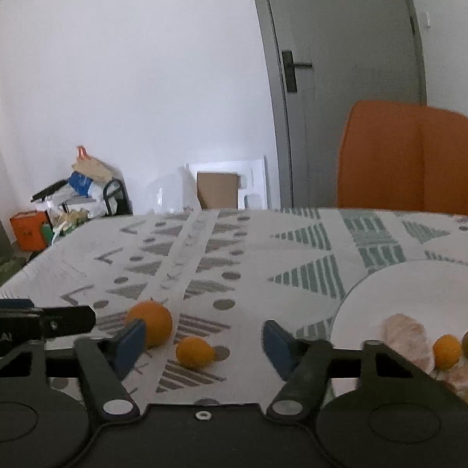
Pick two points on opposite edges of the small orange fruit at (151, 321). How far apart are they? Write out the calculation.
Physical size ≈ 3.7 cm
Edges: (135, 304), (167, 339)
Size in the image = √((167 − 135)² + (339 − 304)²) = 47 px
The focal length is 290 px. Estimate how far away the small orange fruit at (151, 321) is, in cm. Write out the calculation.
Depth = focal length × physical size / size in the image = 290 × 3.7 / 47 = 22.8 cm
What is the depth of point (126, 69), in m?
1.391
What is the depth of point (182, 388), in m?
0.185
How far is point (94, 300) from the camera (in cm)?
28.5
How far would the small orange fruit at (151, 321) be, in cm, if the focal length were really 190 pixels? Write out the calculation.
Depth = focal length × physical size / size in the image = 190 × 3.7 / 47 = 15.0 cm
